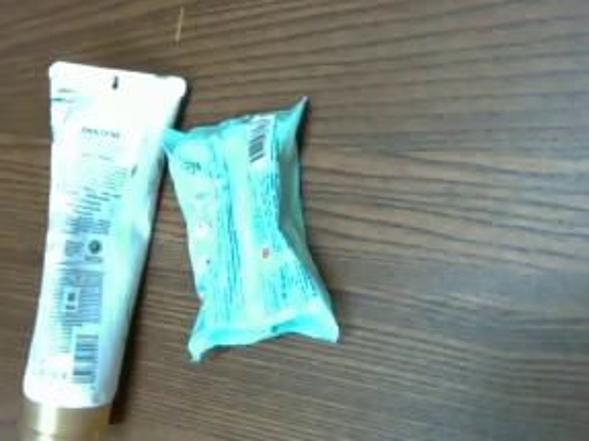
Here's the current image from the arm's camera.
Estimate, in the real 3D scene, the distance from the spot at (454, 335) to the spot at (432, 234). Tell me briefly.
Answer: ~5.1 cm
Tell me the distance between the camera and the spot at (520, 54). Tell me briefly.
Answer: Close to 32.2 cm.
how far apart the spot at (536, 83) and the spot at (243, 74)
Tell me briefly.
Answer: Roughly 15.8 cm.
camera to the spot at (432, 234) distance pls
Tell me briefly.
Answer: It's about 33.1 cm away.
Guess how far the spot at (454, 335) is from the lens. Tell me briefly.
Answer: Around 32.2 cm.
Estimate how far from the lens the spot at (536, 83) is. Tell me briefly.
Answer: It's about 31.8 cm away.
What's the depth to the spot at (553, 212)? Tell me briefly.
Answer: Somewhere near 31.0 cm.
